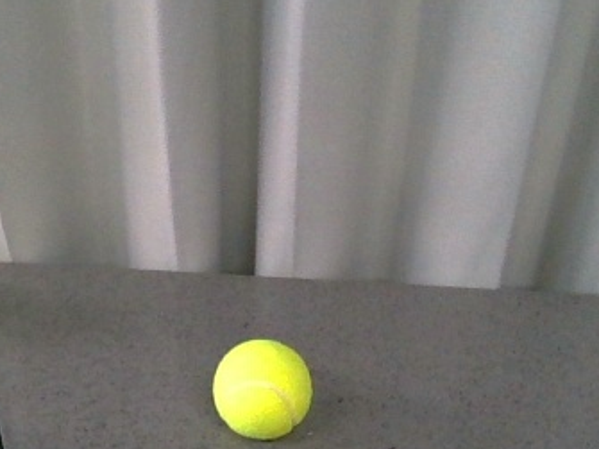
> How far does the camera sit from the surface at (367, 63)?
61.2 centimeters.
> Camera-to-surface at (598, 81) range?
64.6 centimeters.
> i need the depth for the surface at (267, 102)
61.4 centimeters.
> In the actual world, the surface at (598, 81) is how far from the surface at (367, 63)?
20.3 centimeters.
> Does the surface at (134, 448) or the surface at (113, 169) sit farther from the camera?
The surface at (113, 169).
